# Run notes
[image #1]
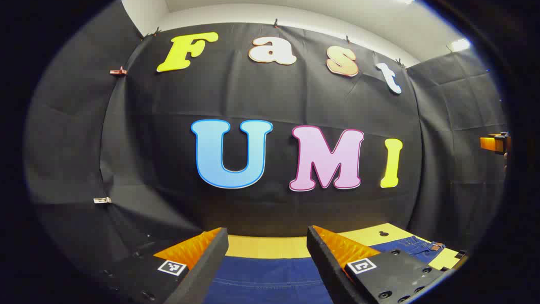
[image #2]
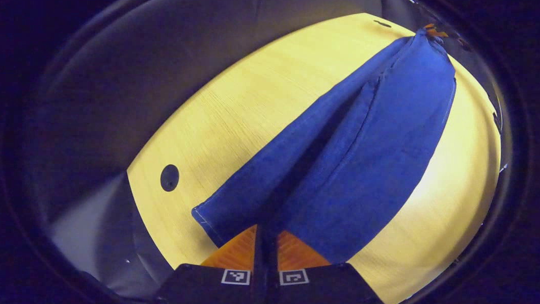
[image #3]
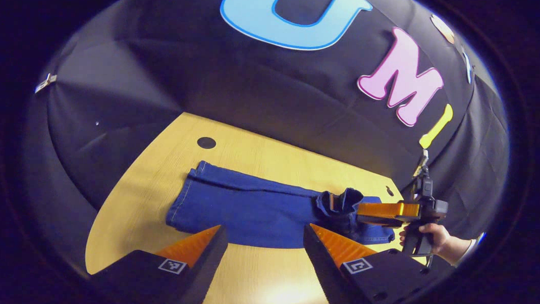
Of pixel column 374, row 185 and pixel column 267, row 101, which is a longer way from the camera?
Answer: It's pixel column 374, row 185.
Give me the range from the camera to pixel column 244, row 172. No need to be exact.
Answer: Depth: 43 centimetres.
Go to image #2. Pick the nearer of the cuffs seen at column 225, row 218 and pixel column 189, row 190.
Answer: Going with the cuffs seen at column 225, row 218.
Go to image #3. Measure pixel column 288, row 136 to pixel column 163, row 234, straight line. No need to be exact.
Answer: approx 51 centimetres
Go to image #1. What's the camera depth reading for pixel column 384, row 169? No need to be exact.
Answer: Pixel column 384, row 169 sits about 64 centimetres away.
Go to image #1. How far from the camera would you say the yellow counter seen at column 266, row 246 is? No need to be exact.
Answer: 66 centimetres.
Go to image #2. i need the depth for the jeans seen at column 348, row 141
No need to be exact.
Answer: Estimated at 19 centimetres.
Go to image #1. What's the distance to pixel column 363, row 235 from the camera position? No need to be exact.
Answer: Pixel column 363, row 235 sits about 65 centimetres away.
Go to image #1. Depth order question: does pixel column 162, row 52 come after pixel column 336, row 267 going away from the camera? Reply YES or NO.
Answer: YES.
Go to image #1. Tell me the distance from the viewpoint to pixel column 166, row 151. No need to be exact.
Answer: Close to 58 centimetres.
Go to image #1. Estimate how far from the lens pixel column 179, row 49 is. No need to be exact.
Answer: The camera is 56 centimetres from pixel column 179, row 49.
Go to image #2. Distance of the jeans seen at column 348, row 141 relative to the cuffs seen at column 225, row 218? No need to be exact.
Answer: I'd say 20 centimetres.
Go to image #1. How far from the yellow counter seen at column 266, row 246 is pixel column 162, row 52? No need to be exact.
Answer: Looks like 123 centimetres.
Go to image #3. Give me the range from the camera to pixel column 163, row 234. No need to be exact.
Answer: Close to 21 centimetres.
